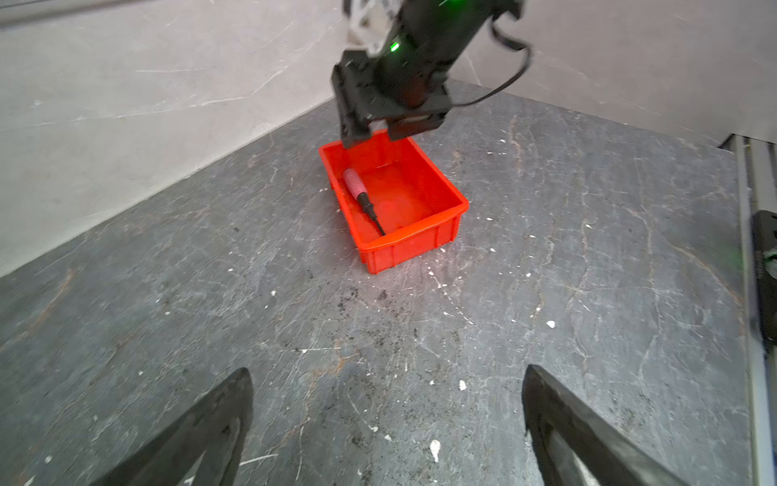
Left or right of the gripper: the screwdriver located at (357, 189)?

left

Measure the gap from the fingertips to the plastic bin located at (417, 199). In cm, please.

33.1 cm

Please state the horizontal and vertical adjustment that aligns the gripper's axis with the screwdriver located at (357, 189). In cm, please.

3.8 cm to the left, 3.1 cm down

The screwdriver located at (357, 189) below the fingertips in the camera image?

no

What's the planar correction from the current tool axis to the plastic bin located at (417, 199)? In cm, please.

4.8 cm to the right, 5.0 cm down

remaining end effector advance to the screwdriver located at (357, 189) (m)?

0.313 m

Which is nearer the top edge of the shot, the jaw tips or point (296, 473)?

the jaw tips

